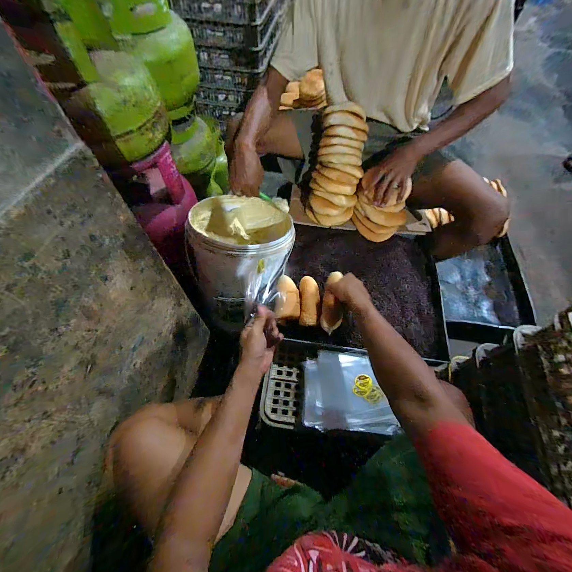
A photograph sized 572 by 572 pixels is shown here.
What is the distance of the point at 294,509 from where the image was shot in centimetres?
47.0

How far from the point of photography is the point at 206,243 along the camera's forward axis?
2.156 ft

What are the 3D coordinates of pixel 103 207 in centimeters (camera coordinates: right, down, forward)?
(-23.1, -9.9, 32.5)

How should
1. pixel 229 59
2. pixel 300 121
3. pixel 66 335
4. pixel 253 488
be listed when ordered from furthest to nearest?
pixel 229 59 → pixel 300 121 → pixel 253 488 → pixel 66 335

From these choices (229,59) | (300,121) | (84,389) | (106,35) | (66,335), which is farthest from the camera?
(229,59)

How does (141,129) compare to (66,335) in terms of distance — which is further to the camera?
(141,129)

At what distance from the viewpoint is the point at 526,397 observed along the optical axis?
524 millimetres

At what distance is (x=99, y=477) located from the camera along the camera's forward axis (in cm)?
41.1

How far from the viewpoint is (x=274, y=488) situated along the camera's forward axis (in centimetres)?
47.4

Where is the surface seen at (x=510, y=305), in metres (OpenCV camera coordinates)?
(0.898, 0.077, 1.026)

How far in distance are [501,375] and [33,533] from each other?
86.9cm

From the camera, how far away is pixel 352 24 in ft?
2.088

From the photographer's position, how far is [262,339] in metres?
0.489

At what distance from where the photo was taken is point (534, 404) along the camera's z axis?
0.504m

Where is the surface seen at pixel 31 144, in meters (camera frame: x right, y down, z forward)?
(-0.239, -0.133, 0.240)

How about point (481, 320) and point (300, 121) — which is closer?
point (300, 121)

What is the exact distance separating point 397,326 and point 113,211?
680 millimetres

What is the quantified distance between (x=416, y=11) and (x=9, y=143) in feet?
2.596

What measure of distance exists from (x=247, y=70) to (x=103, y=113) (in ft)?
3.711

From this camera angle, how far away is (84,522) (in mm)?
396

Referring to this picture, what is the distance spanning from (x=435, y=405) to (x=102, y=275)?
50.1 centimetres

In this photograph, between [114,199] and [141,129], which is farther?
[141,129]

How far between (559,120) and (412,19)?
2.094 meters
